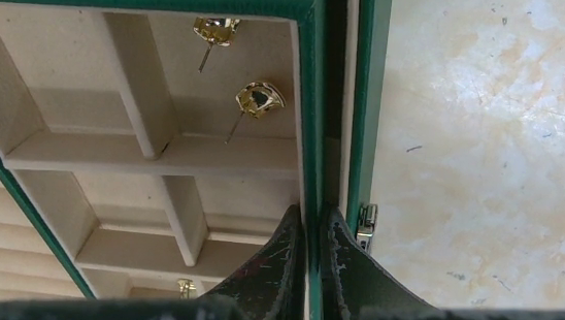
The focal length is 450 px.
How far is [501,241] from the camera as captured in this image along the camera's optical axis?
0.214m

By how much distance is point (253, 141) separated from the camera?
127 millimetres

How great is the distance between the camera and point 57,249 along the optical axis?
0.491 ft

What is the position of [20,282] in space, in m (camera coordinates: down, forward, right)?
(0.045, 0.176, -0.097)

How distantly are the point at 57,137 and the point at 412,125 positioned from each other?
0.435 feet

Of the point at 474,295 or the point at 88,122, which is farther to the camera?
the point at 474,295

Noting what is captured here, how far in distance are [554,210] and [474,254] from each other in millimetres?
49

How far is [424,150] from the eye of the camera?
0.639ft

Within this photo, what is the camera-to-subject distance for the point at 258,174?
0.121m

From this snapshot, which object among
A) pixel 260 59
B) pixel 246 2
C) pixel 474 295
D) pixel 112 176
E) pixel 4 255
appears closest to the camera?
pixel 246 2

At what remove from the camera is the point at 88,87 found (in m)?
0.125

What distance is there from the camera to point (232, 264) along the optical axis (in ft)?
0.496

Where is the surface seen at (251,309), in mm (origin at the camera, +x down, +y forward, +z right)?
(23, 71, -5)

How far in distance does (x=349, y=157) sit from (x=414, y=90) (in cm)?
6.6

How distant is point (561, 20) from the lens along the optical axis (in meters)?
0.143

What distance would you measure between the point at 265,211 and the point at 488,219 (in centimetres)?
12.3

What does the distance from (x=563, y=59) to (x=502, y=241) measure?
0.100 m

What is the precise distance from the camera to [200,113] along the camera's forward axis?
0.128 meters

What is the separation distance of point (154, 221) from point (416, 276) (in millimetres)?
160

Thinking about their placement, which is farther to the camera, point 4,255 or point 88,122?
point 4,255

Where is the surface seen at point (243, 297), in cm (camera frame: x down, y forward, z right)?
(2.3, 7.6, -0.6)

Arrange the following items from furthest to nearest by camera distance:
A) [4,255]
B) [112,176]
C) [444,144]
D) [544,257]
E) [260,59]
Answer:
[544,257], [444,144], [4,255], [112,176], [260,59]
